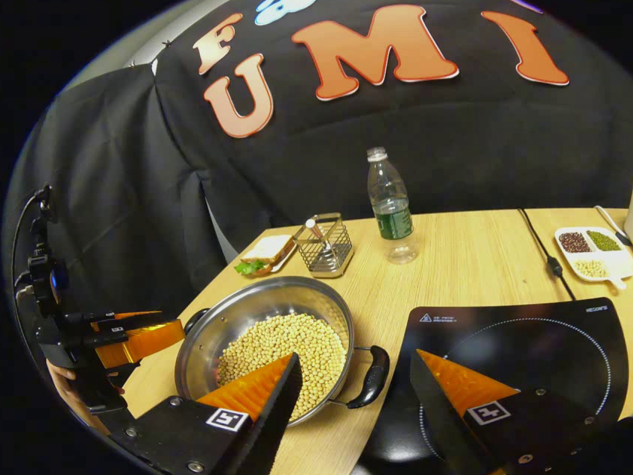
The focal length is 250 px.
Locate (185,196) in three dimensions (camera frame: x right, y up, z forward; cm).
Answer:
(-50.5, 18.2, 80.2)

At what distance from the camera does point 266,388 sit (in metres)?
0.094

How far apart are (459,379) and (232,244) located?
0.943 meters

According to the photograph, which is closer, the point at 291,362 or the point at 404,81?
the point at 291,362

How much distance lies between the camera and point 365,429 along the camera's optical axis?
178 millimetres

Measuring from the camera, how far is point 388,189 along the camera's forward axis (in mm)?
356

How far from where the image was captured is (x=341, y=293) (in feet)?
1.306

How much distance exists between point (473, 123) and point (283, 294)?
0.527m

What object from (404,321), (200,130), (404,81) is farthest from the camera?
(200,130)

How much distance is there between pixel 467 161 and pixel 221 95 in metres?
0.714

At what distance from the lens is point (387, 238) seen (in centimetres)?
40.0

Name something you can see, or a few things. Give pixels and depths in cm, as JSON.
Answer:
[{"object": "light wood-grain table", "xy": [468, 261], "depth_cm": 34.7}]

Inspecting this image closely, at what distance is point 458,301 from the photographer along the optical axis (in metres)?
0.283

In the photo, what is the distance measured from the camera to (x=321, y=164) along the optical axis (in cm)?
60.5

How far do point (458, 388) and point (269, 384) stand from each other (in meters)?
0.093

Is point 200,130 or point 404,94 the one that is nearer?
point 404,94

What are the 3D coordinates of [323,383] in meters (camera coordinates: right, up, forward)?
(0.002, -0.195, 0.234)

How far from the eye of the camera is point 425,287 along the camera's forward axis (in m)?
0.338
